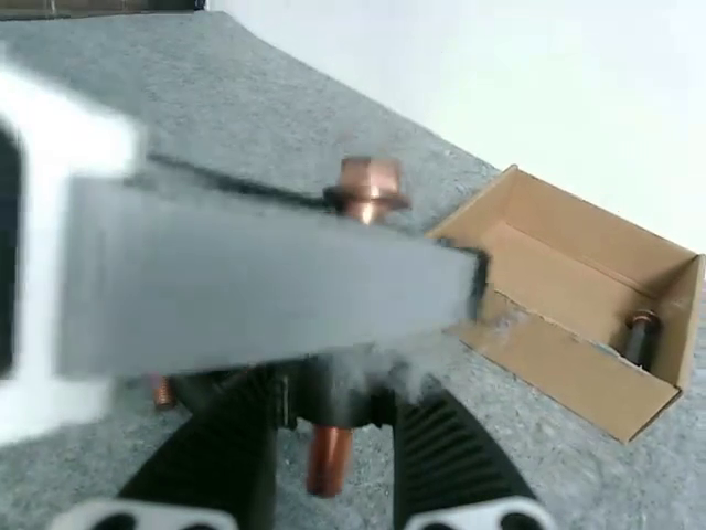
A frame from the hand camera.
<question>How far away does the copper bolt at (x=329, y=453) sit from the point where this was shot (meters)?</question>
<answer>0.111 meters</answer>
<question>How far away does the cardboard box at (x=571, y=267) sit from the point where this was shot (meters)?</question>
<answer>0.379 meters</answer>
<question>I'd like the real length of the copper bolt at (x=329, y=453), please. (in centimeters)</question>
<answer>1.5 centimeters</answer>
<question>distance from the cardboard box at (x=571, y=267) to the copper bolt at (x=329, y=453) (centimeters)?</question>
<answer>31.7 centimeters</answer>
